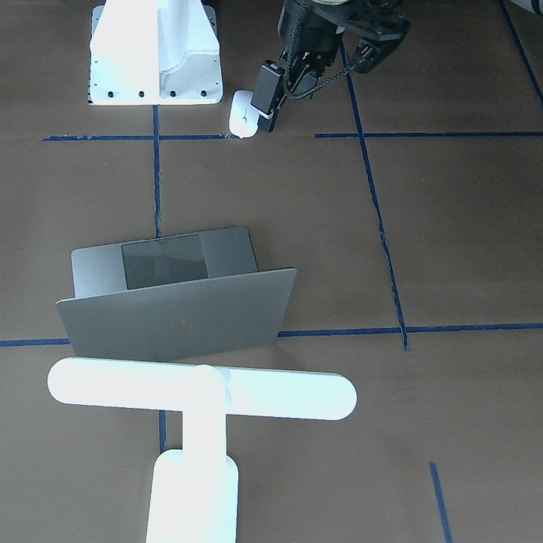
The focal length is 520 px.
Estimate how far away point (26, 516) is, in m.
0.724
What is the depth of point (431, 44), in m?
1.130
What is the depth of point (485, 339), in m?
0.851
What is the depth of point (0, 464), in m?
0.750
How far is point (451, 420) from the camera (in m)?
0.806
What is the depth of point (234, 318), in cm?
73.6
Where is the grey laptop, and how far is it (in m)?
(194, 296), 0.665 m
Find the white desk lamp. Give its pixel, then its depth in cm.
(194, 492), 42.2 cm
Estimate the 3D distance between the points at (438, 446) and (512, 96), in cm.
75.2
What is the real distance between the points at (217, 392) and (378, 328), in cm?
49.2
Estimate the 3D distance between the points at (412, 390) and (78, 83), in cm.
83.7
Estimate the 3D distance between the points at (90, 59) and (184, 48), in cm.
19.5
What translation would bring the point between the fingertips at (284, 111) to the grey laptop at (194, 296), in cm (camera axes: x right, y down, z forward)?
-12.1, 24.5, -3.3
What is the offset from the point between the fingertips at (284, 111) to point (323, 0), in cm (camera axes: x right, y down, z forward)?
1.3, -6.6, -15.8
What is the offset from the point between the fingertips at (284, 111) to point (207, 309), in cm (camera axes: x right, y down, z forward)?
-10.4, 26.5, -0.1
